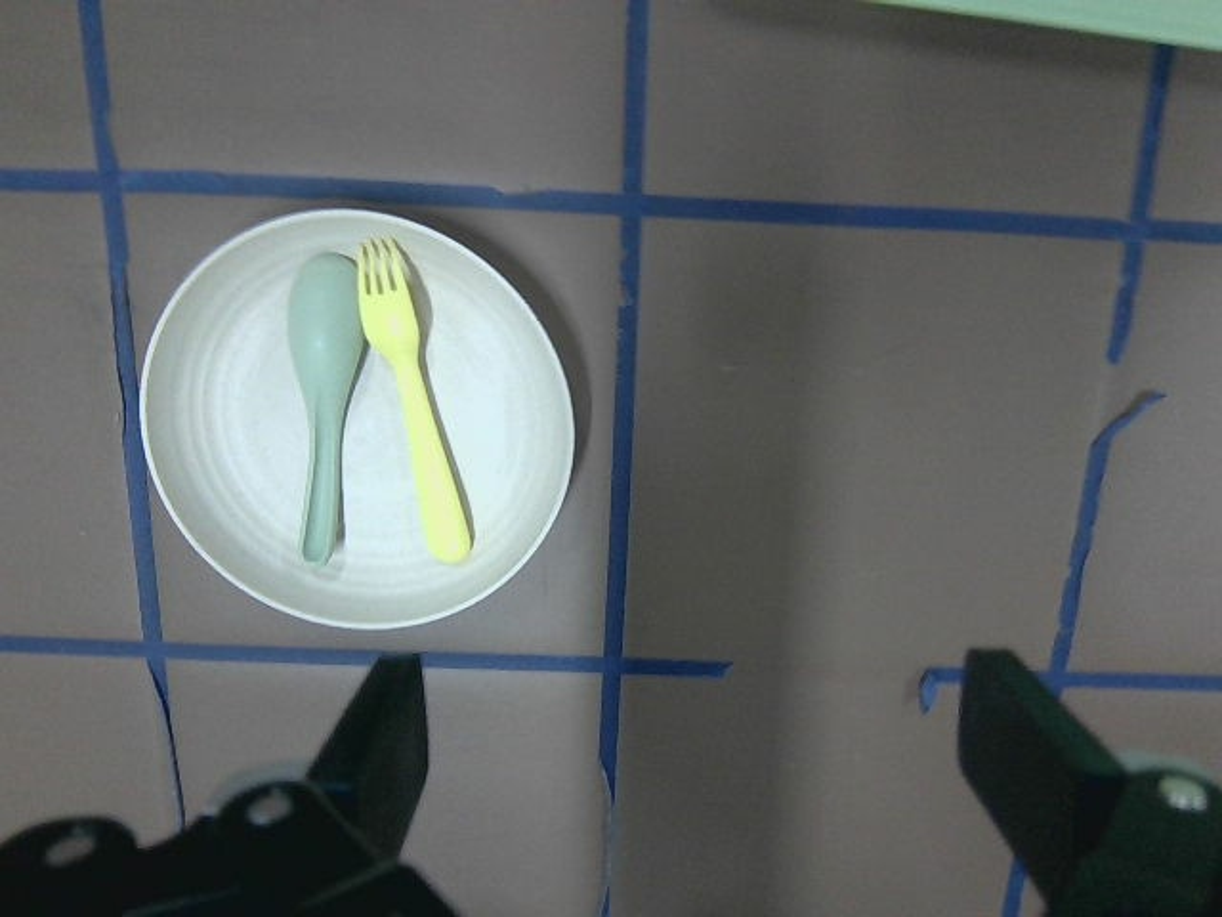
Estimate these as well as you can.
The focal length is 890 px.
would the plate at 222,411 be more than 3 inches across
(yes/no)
Yes
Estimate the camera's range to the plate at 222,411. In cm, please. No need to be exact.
44 centimeters
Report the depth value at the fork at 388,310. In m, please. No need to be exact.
0.41 meters
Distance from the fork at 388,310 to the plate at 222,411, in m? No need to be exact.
0.10 meters
